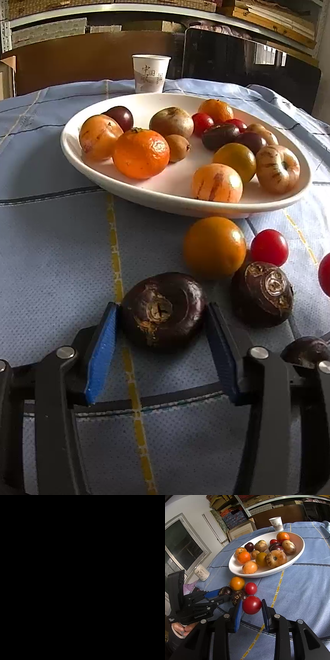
[request] Determine whether the red tomato seen at [251, 604] is located at a distance greater than 8.8in from the camera. Write 1 for yes and 0 for no.
[reply] 0
[request] Depth of the surface at [310, 599] from the viewer (inches)? Digits only.
[reply] 4.0
[request] The surface at [289, 525] is how far from the camera (inches)? Digits only.
[reply] 14.0
[request] What's the depth to the surface at [252, 585] (inches)? Digits only.
[reply] 6.6
[request] So how far away from us is the surface at [217, 638] in this picture (inches)? Digits only.
[reply] 1.8
